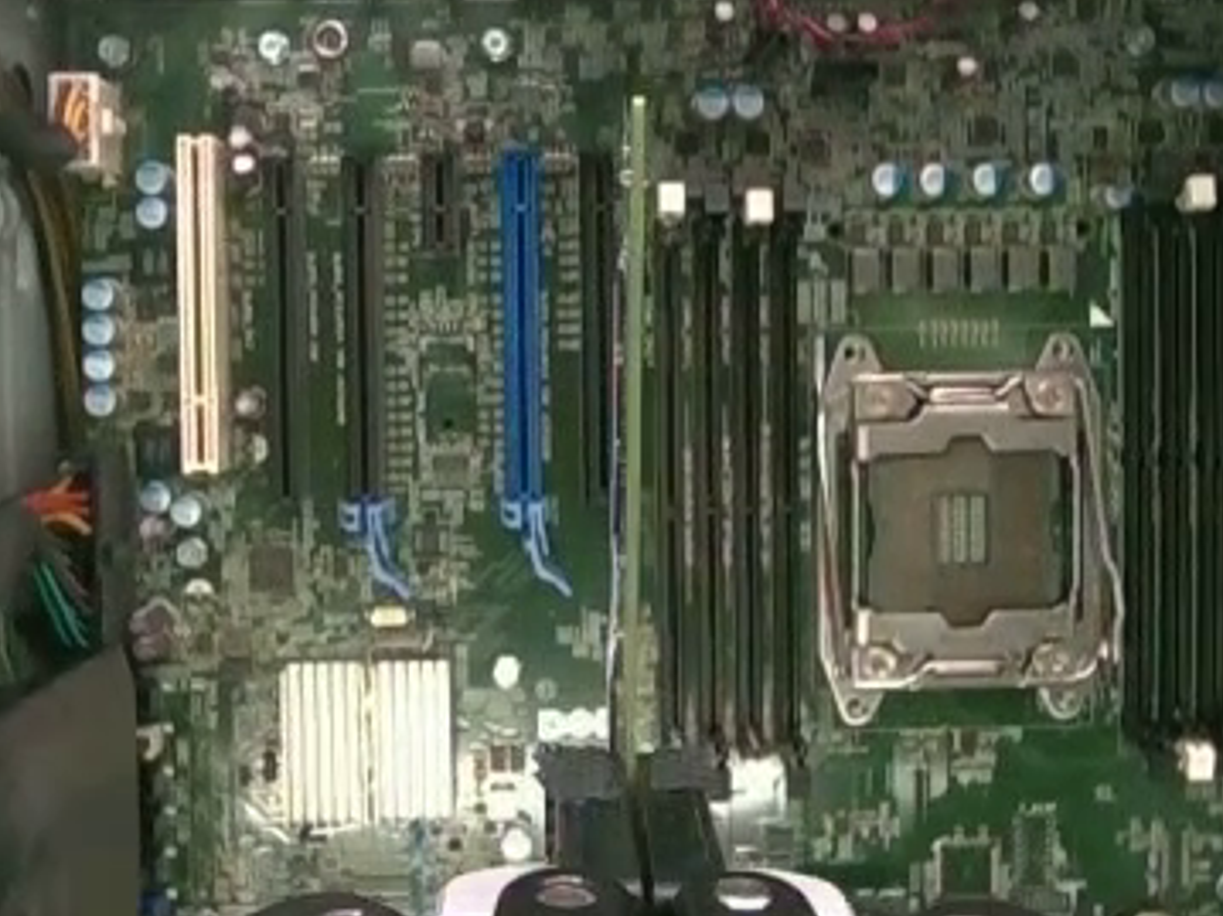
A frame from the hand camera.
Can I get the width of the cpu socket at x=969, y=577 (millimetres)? 77 millimetres wide.
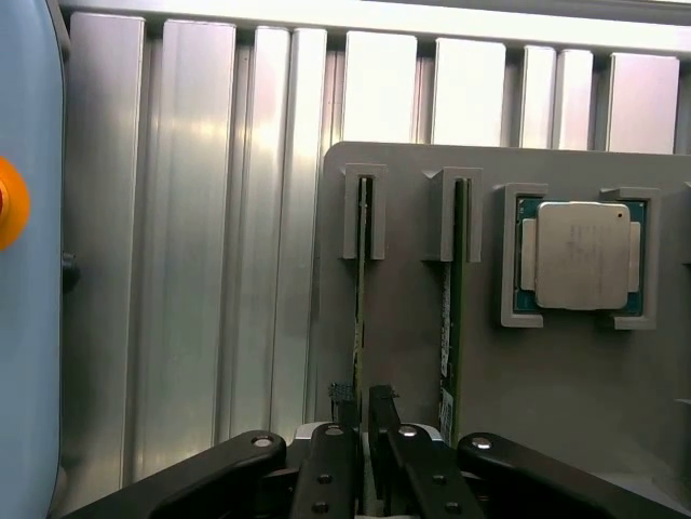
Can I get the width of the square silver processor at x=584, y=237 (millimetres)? 38 millimetres wide.
